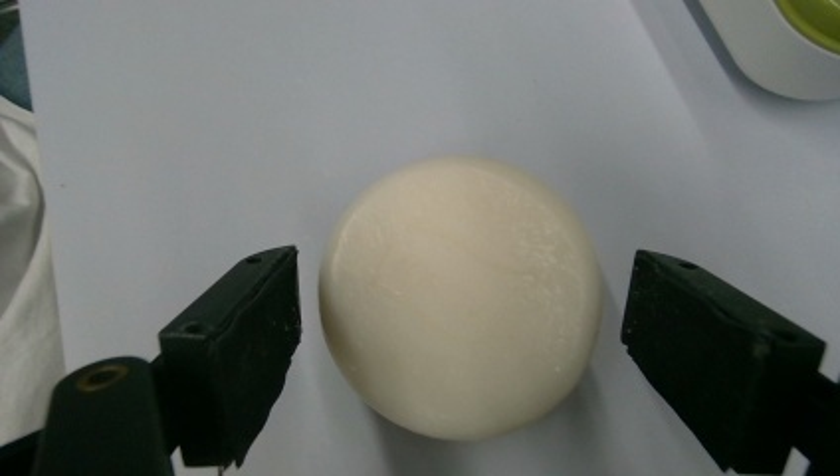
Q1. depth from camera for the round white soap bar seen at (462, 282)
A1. 9 centimetres.

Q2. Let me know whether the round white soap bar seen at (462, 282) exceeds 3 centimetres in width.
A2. Yes.

